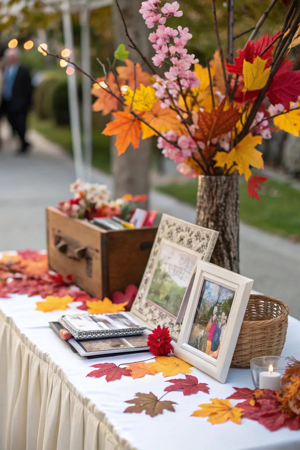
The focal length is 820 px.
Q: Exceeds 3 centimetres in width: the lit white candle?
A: Yes.
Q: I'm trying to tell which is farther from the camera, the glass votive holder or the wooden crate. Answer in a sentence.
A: Comparing the wooden crate and the glass votive holder, the more distant object is the wooden crate.
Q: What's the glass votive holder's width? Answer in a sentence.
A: Measured across, the glass votive holder comes to 8 centimetres.
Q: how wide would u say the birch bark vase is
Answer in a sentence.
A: The true width of the birch bark vase is 11 centimetres.
